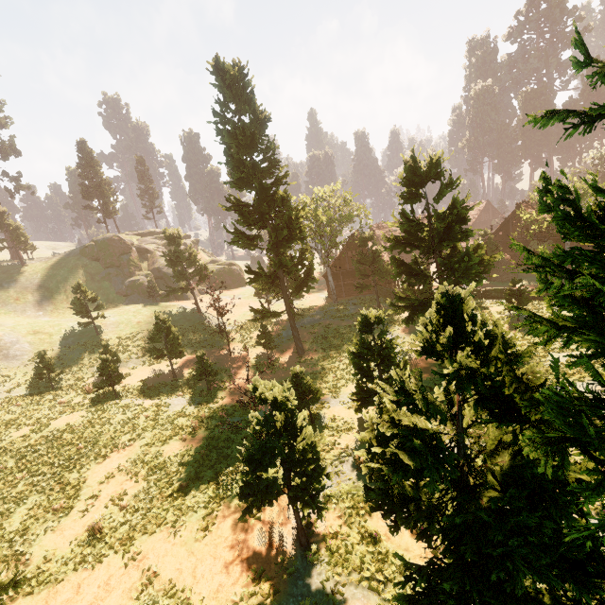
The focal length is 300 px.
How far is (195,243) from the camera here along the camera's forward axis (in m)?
68.3

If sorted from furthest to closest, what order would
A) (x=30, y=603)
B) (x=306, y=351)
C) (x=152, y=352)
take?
(x=306, y=351), (x=152, y=352), (x=30, y=603)

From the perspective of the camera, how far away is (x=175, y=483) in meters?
14.6

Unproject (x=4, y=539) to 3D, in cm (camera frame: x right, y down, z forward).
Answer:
(-1208, 959, 1225)

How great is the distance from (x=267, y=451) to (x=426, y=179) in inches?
706

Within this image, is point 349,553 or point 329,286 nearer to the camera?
point 349,553

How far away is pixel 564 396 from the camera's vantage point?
2.27 m

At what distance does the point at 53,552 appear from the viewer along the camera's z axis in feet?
39.3

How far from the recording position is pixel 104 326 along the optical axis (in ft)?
117

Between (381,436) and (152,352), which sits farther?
(152,352)

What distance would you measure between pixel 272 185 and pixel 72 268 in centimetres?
3798

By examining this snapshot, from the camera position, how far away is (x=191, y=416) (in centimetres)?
2070

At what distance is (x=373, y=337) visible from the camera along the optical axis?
46.6 feet

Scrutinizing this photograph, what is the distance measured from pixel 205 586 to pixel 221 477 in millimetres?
4569

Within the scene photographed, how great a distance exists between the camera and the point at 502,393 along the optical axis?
15.6 feet

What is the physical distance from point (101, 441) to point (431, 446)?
19.7 m

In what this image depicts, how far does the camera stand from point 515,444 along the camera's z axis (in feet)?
17.0

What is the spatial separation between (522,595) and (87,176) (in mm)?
65983

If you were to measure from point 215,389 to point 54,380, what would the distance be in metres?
13.8

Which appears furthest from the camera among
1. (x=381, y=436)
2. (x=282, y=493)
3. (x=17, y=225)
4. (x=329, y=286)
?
(x=17, y=225)

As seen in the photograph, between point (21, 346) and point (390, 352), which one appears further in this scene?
point (21, 346)

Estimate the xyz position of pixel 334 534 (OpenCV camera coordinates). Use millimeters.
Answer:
(1097, 8037, 10477)

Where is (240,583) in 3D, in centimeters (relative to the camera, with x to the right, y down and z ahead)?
(-197, 895, 962)
